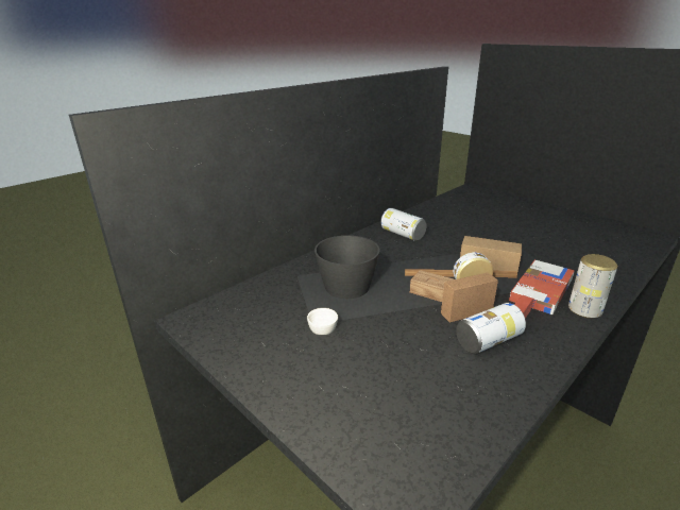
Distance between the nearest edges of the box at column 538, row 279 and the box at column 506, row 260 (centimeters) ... 2cm
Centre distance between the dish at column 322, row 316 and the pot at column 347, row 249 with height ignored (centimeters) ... 17cm
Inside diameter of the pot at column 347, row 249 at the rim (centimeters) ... 14cm
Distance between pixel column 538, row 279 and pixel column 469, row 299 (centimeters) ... 22cm
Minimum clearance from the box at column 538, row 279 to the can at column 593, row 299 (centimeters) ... 2cm
